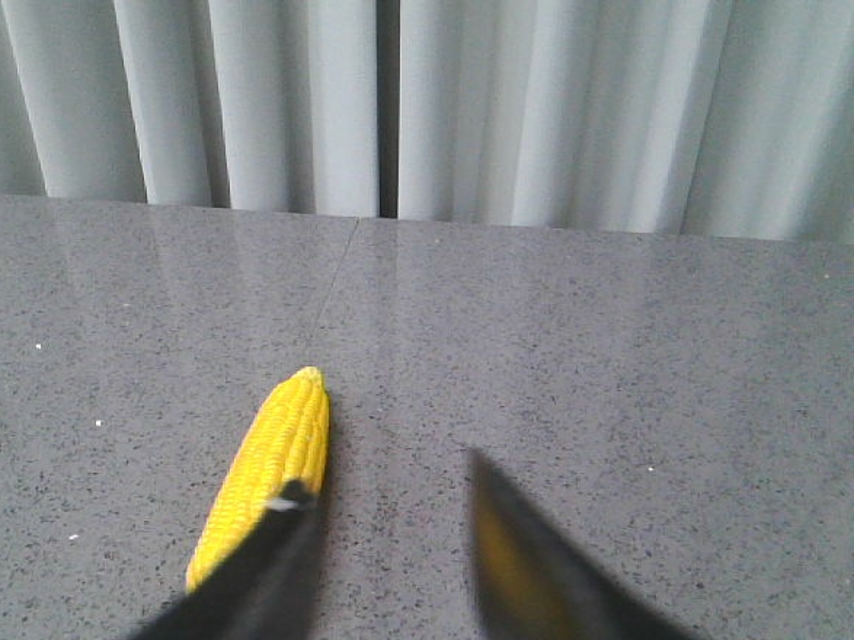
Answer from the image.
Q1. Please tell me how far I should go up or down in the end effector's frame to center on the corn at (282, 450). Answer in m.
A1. 0.11 metres down.

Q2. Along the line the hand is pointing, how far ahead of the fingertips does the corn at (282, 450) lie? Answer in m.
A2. ~0.22 metres.

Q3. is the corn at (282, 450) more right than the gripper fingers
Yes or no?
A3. No.

